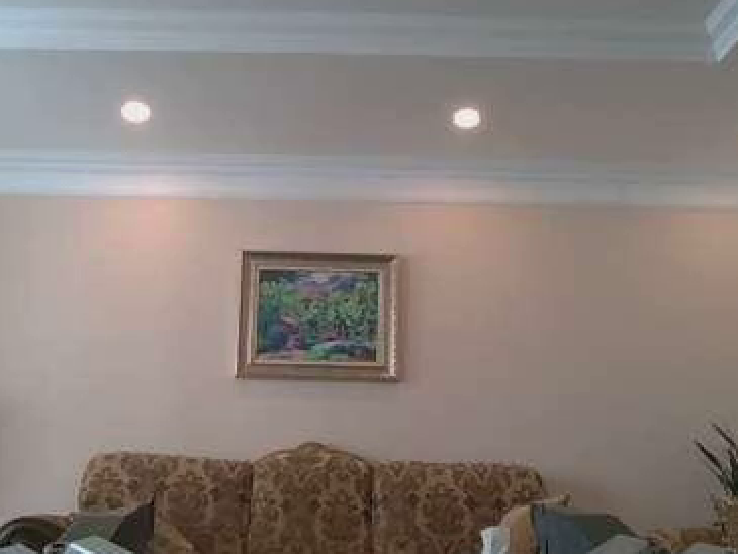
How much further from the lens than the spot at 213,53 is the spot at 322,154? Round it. approximately 0.9 m
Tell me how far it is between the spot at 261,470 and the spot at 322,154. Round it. approximately 1.6 m
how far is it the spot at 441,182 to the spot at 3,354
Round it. approximately 2.3 m
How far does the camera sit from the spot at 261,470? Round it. approximately 3.4 m
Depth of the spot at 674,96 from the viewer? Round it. approximately 3.6 m
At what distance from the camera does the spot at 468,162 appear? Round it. approximately 4.1 m
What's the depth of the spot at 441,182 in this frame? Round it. approximately 4.1 m
